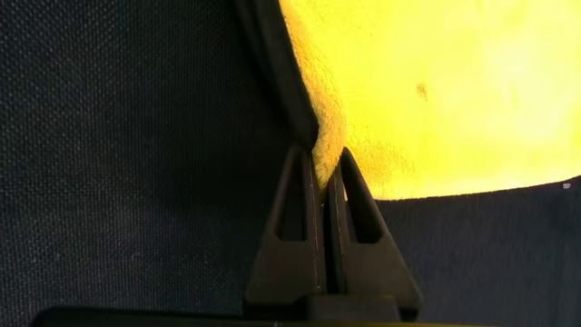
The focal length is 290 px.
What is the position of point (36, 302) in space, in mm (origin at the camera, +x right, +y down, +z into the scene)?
(-97, 55, 114)

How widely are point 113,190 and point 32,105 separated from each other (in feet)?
0.135

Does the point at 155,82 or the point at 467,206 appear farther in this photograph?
the point at 467,206

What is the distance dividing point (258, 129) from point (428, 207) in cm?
12.4

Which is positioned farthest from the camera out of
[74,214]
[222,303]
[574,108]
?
[574,108]

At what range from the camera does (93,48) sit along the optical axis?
0.110 metres

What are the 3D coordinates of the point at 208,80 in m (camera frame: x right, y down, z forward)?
(-0.033, -0.036, 0.128)

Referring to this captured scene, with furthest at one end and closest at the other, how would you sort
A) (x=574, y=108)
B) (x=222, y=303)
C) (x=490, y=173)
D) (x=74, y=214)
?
(x=574, y=108) > (x=490, y=173) > (x=222, y=303) > (x=74, y=214)

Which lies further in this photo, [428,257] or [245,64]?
[428,257]

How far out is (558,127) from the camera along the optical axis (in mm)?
206

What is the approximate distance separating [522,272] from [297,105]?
0.820 ft

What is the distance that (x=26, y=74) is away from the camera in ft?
0.341

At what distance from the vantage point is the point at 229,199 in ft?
0.450

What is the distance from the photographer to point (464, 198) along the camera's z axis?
0.658 ft

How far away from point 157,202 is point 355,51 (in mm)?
116

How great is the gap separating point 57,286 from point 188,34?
0.376 ft

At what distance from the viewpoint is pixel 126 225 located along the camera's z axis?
0.401ft

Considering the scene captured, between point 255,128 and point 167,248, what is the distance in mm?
67

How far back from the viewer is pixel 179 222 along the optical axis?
0.130 metres

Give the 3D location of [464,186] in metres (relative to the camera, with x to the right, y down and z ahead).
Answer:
(0.110, 0.015, 0.178)

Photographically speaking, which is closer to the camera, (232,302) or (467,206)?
(232,302)

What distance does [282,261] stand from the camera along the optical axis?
0.075 meters

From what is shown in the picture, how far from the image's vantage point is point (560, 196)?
245 millimetres
